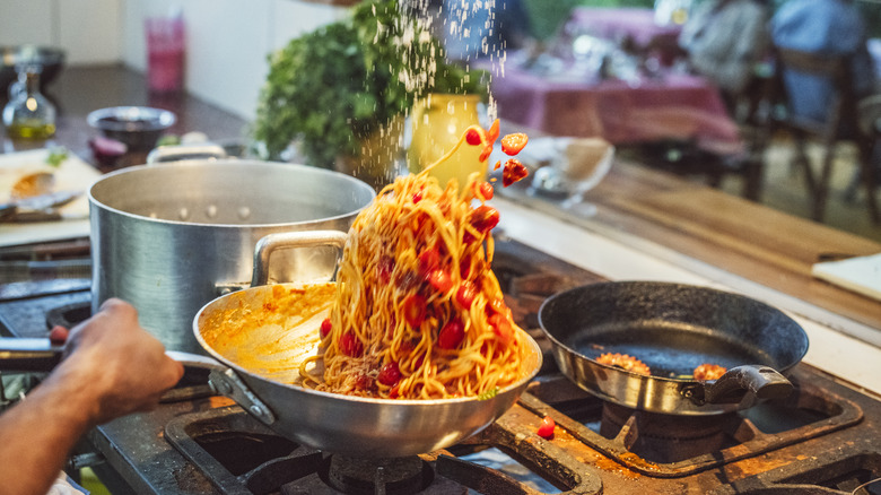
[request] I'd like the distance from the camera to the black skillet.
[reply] 1.52 meters
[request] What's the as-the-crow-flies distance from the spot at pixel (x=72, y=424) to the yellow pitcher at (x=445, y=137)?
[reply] 0.87 meters
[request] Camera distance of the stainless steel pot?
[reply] 1.25 meters
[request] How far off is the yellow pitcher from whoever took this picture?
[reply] 1.78 meters
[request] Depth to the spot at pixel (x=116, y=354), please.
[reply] 1.03 meters
